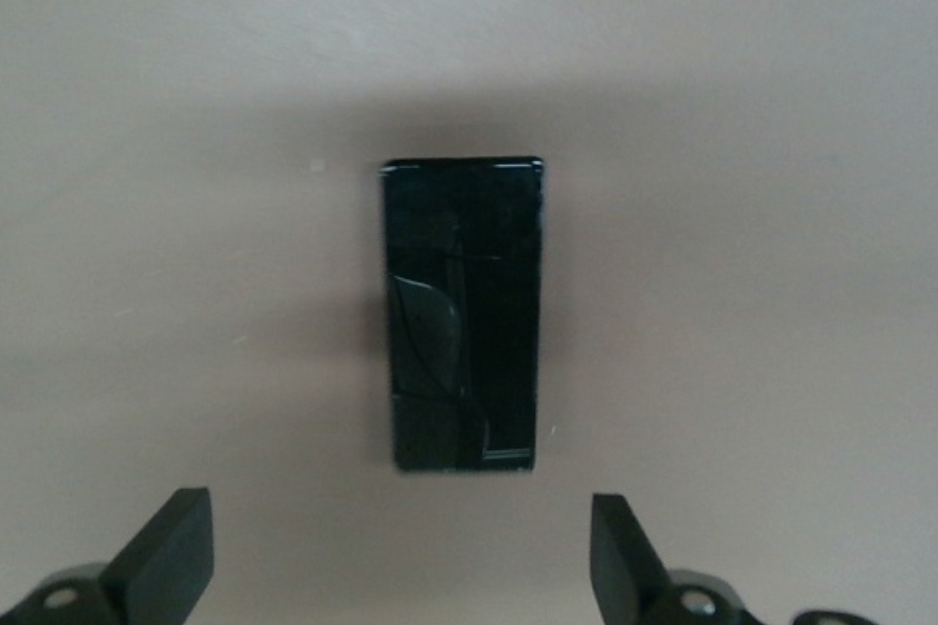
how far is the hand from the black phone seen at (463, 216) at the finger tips 14.4 centimeters in a straight line.
